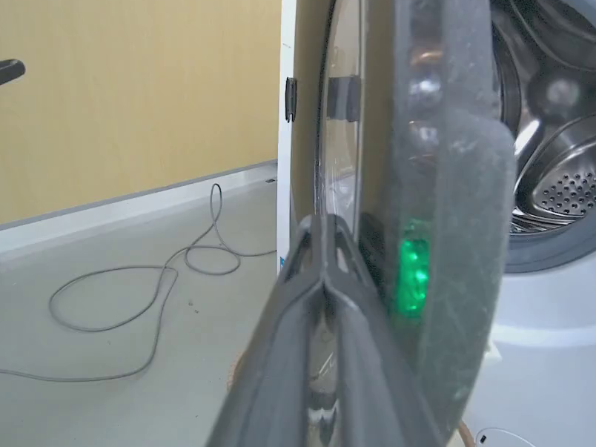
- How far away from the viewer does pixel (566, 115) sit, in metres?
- 0.600 metres.
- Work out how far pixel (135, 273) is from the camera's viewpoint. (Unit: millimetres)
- 904 millimetres.
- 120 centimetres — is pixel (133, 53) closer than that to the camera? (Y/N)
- Y.
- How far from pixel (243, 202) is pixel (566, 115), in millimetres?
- 918 millimetres.
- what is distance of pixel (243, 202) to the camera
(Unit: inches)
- 48.4 inches.
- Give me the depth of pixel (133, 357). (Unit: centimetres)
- 70.0 centimetres.
